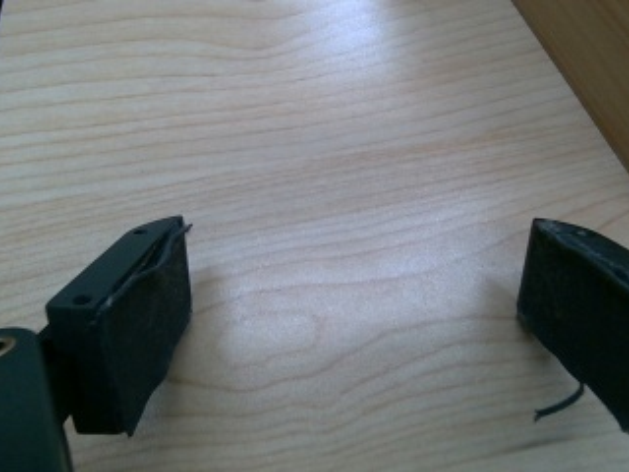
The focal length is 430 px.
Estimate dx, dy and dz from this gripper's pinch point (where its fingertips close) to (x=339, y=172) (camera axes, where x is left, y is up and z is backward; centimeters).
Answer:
(0.2, 2.5, -0.5)

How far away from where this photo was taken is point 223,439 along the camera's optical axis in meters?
0.089

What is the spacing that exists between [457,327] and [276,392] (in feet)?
0.144

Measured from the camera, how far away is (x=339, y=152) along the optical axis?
0.401ft

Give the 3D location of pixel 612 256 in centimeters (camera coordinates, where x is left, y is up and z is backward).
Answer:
(-4.9, -0.3, -7.0)

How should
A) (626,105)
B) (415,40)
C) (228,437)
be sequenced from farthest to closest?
(415,40) > (626,105) > (228,437)

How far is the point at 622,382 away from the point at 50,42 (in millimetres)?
179

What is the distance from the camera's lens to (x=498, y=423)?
9.0 centimetres

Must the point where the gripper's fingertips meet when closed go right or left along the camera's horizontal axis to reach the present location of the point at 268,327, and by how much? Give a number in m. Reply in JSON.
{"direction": "left", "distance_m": 0.020}

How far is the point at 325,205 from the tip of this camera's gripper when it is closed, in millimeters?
17

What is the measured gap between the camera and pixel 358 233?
0.111m

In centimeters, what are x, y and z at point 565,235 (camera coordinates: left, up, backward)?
(-4.6, 0.0, -7.9)

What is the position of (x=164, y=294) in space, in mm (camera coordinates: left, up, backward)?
(27, -11, -77)

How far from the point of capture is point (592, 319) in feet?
0.230

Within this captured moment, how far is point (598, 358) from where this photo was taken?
0.228ft

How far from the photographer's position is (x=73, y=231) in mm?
112

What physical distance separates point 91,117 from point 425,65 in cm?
10.5

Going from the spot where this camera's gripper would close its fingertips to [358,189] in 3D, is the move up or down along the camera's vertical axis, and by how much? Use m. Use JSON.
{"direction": "up", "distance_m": 0.020}

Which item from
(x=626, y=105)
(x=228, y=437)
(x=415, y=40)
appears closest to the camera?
(x=228, y=437)

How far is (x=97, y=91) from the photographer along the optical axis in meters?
0.133

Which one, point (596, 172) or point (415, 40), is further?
point (415, 40)

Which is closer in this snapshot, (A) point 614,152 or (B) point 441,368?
(B) point 441,368

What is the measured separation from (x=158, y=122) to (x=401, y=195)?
0.075 meters

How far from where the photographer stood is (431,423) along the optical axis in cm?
9.0

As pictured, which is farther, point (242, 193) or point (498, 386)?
point (242, 193)
